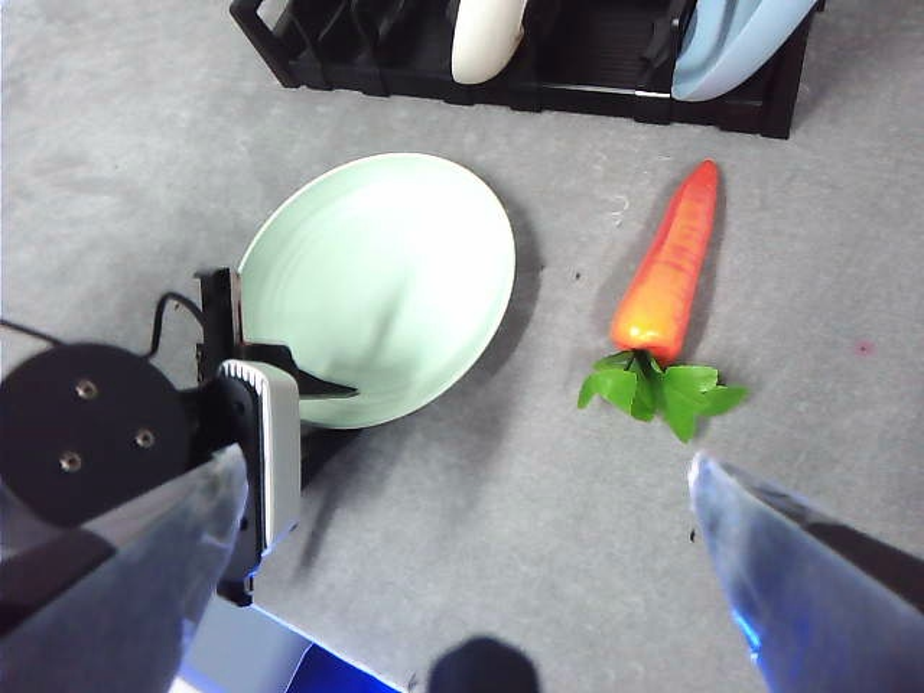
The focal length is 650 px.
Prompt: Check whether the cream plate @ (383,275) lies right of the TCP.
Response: no

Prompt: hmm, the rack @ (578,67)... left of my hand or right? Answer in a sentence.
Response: That's right.

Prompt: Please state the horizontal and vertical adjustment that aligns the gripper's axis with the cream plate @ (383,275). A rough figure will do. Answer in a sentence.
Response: It's 62mm to the left and 46mm down in the gripper's frame.

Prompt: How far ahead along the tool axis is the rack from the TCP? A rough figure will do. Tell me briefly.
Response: 389mm more.

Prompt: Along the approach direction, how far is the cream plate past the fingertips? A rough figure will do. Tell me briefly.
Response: 324mm more.

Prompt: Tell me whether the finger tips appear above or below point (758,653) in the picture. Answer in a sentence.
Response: In the picture, the finger tips are above point (758,653).

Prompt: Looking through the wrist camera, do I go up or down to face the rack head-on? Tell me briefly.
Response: Up, in its own frame.

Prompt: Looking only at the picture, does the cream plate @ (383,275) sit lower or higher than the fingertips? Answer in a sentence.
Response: The cream plate @ (383,275) is higher in the picture.

